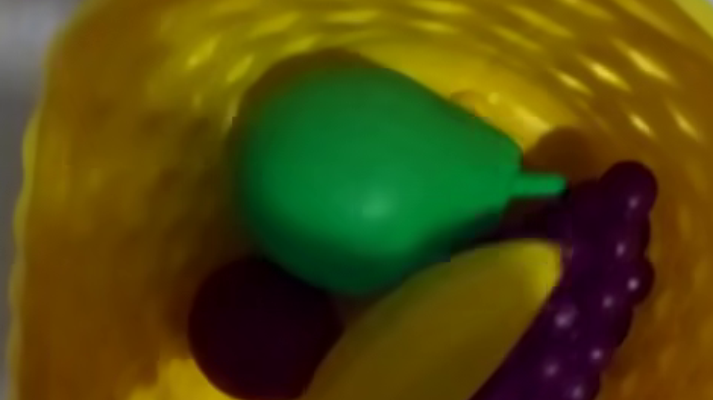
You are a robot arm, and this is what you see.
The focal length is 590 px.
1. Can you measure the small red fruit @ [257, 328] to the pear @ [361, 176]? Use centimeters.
6.3 cm
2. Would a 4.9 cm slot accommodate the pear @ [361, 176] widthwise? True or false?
False
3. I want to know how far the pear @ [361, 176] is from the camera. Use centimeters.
15.4 cm
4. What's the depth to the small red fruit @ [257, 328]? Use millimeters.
183 mm
